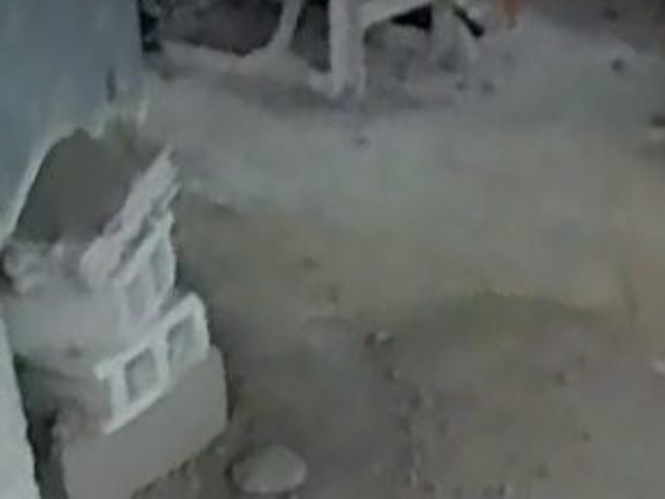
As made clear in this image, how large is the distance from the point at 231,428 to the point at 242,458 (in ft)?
0.362

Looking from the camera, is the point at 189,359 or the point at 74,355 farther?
the point at 189,359

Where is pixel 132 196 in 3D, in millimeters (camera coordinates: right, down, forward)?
(-303, -79, 2137)

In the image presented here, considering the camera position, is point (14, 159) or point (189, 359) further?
point (189, 359)

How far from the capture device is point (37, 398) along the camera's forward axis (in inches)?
80.06

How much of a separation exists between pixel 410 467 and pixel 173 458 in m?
0.401

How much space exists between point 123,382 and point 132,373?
3.0 cm

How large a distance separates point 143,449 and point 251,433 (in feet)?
0.886

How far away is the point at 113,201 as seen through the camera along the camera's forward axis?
2.081m

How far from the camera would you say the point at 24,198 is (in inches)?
75.47

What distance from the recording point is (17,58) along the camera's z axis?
1.955 metres

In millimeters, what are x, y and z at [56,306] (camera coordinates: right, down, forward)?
(-397, 84, 2027)

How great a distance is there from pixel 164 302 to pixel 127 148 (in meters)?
0.249

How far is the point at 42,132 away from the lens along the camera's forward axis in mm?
1995

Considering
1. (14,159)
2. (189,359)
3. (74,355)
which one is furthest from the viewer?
(189,359)

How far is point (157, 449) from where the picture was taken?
2.225m

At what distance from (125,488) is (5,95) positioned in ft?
2.067

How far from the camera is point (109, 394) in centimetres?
211.9

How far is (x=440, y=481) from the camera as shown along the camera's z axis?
228.8 cm

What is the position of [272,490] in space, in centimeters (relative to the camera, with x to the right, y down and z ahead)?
(-9.8, 39.5, 225.0)

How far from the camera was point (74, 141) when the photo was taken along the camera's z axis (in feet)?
6.858

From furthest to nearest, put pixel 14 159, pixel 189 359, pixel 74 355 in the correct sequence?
pixel 189 359, pixel 74 355, pixel 14 159
